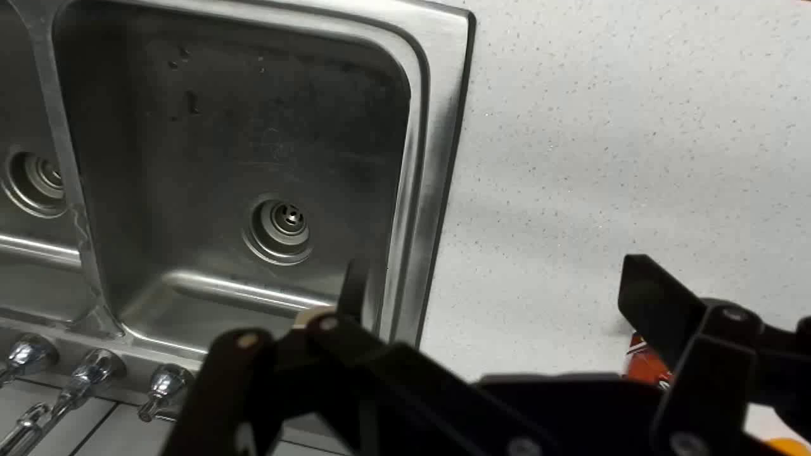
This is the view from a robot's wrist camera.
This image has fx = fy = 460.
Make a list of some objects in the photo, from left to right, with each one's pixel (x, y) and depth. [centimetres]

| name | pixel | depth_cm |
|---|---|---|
| chrome faucet | [31, 353] | 62.7 |
| chrome faucet | [98, 367] | 62.6 |
| chrome faucet | [170, 384] | 61.4 |
| stainless steel sink | [177, 175] | 64.1 |

